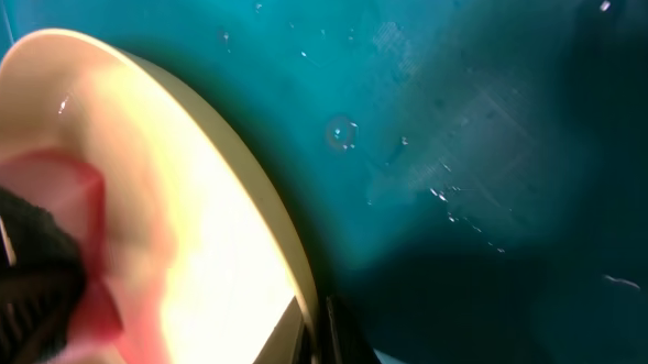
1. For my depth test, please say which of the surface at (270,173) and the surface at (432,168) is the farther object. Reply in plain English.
The surface at (270,173) sits farther back.
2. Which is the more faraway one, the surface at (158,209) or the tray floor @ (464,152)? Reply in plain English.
It would be the surface at (158,209).
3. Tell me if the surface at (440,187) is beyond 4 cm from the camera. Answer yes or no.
yes
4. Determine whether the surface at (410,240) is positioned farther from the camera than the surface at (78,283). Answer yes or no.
no
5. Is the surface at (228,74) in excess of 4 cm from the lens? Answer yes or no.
yes
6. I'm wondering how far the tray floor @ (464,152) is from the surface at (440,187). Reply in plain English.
Roughly 0.9 cm.
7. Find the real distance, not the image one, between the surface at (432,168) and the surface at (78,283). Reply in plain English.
The distance is about 16.7 cm.
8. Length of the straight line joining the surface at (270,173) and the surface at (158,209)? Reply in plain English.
Roughly 5.8 cm.
